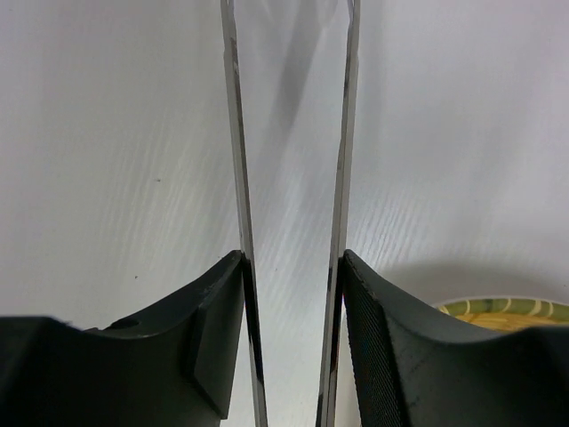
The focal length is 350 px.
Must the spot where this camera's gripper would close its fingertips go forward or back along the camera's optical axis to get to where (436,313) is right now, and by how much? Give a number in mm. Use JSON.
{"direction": "back", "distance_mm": 65}

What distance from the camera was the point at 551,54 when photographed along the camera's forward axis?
19.9 centimetres

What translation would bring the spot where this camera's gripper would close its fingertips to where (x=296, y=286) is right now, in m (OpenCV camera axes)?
(0.004, 0.026, 0.066)

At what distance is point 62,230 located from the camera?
0.201 meters

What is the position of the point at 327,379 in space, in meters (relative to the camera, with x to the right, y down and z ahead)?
(0.026, 0.110, 0.229)

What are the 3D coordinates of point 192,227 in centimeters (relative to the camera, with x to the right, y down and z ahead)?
(-5.7, 0.8, 20.5)

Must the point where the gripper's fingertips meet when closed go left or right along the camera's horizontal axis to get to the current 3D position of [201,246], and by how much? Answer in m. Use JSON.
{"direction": "left", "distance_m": 0.053}

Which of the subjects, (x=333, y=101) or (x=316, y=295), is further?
(x=316, y=295)

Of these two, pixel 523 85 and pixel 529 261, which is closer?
pixel 523 85

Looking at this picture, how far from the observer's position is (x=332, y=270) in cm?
21.4

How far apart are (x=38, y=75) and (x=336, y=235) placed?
0.187 meters

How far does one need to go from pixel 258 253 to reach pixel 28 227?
0.135 metres

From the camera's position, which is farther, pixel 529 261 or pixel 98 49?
pixel 529 261

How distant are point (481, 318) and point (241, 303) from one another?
0.147m

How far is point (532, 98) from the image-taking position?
0.203 m

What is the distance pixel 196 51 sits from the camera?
187mm

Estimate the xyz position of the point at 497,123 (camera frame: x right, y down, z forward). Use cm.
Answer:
(12.4, -5.4, 20.4)

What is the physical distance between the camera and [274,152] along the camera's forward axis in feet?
0.655

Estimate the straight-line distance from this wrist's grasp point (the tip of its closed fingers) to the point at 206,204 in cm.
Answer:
7.7

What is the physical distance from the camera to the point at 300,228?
208 millimetres

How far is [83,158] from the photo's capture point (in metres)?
0.194

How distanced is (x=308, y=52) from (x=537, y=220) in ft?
0.573

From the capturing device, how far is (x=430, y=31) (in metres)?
0.192

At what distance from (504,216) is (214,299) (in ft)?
0.648

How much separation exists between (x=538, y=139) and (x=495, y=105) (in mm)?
35
